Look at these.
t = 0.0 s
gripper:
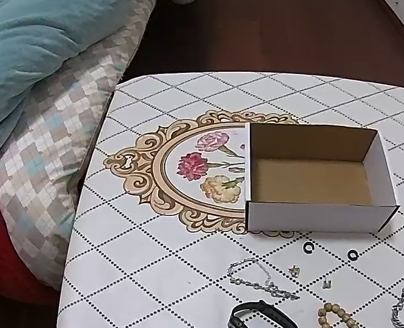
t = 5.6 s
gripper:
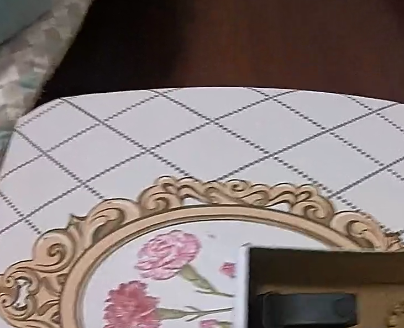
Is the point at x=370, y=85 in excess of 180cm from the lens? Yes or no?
No
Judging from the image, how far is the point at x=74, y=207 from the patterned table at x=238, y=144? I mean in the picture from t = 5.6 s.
15.3cm
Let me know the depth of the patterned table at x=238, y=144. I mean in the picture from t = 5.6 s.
29.9cm
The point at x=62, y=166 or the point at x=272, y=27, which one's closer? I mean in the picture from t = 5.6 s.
The point at x=62, y=166
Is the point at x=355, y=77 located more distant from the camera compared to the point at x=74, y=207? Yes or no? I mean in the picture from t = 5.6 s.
Yes
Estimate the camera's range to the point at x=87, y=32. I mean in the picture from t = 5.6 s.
119.9cm
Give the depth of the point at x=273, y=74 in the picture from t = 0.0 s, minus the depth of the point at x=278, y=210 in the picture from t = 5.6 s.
33.8cm
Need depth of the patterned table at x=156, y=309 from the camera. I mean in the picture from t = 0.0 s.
36.6cm
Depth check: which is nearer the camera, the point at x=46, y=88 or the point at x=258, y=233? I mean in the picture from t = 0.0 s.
The point at x=258, y=233
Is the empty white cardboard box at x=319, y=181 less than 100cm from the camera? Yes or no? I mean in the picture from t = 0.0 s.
Yes
